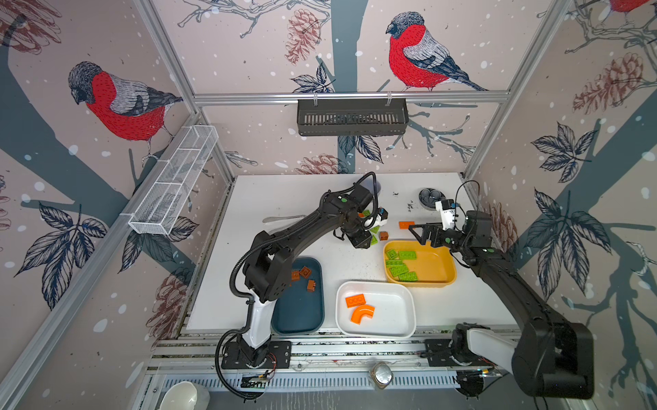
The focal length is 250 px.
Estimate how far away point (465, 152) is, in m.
1.199
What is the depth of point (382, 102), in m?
0.963
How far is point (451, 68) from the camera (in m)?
0.914
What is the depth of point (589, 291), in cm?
65.8
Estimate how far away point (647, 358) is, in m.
0.541
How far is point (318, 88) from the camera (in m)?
0.974
